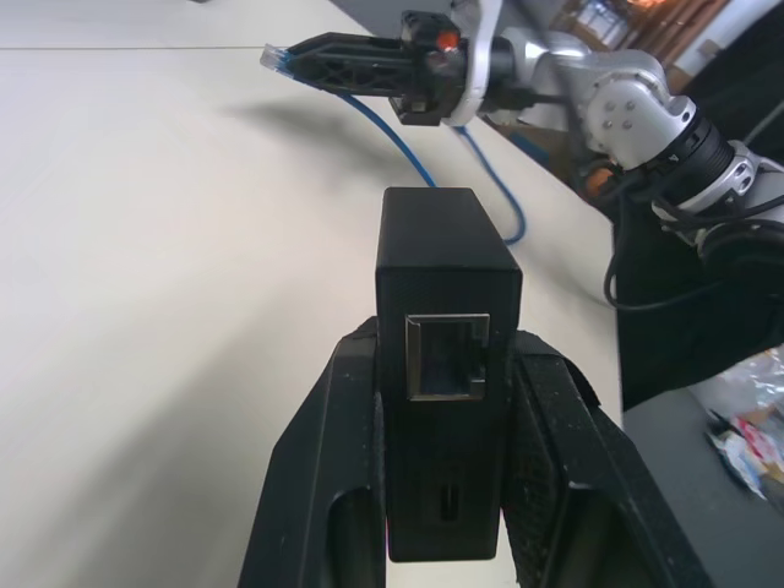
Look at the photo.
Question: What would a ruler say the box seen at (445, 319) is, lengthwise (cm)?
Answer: I'd put the box seen at (445, 319) at 7.3 centimeters.

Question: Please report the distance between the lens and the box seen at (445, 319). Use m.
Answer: Somewhere near 0.071 meters.

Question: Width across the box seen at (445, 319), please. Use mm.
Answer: Maybe 19 millimeters.

